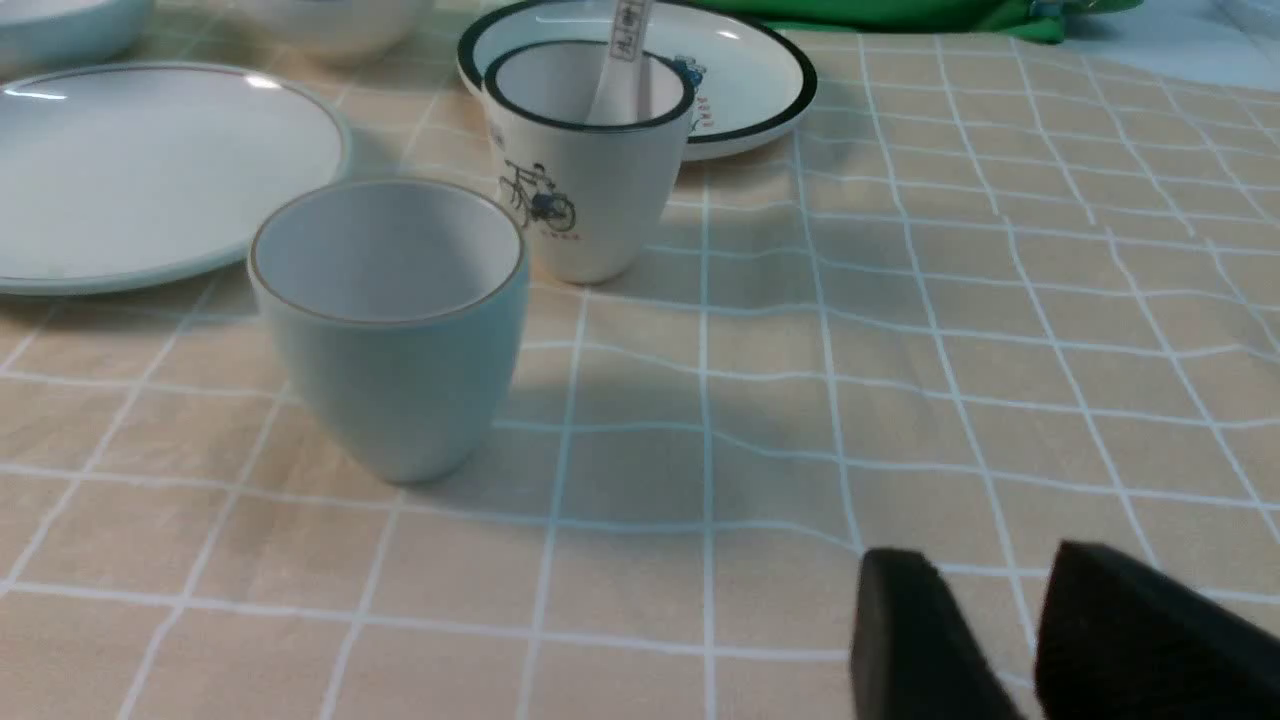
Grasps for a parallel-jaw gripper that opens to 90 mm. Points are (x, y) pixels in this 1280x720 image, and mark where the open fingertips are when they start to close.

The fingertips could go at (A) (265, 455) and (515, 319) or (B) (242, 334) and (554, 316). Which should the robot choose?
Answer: B

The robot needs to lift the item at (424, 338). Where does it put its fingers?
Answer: [[237, 342], [554, 308]]

